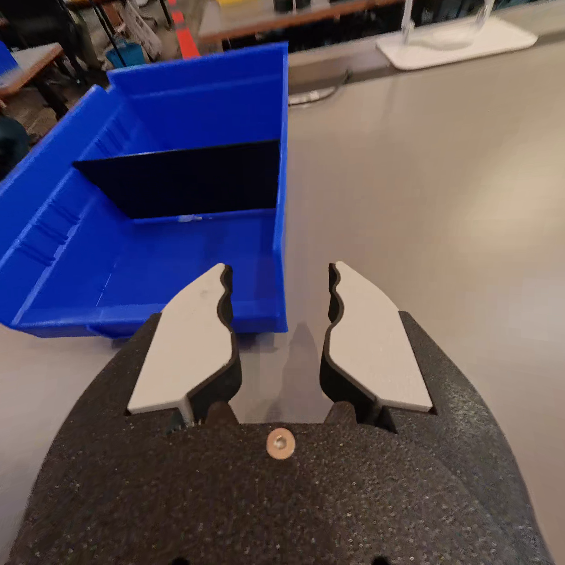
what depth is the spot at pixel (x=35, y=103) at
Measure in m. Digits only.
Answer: 3.055
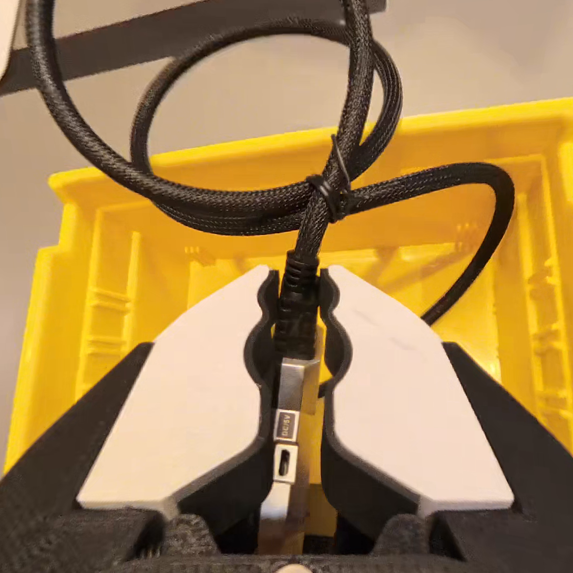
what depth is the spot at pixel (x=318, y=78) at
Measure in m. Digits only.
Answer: 0.288
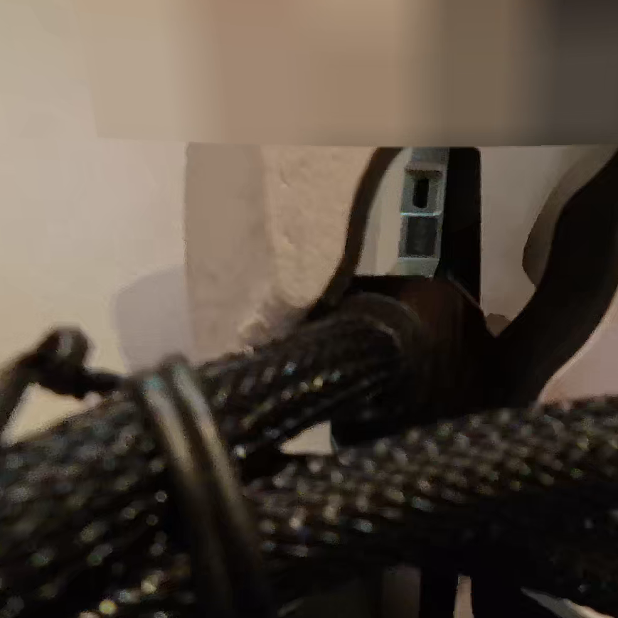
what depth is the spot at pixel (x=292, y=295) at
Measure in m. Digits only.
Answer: 0.056
